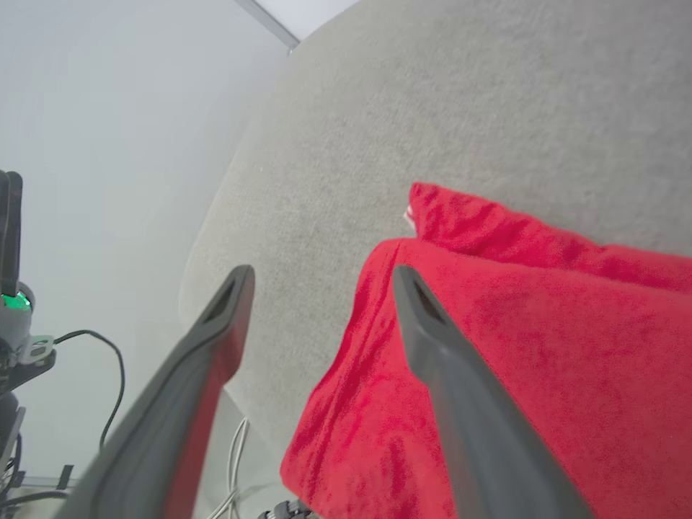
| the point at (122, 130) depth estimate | 0.669m |
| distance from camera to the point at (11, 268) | 0.184m |
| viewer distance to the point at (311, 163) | 0.329m |
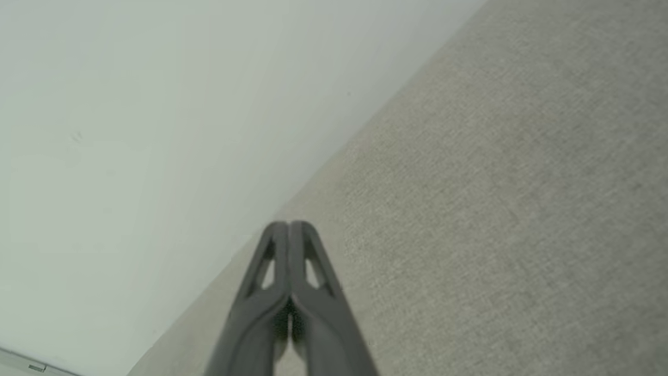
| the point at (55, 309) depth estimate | 0.794m |
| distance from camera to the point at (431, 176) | 0.289m |
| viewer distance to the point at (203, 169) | 0.652m |
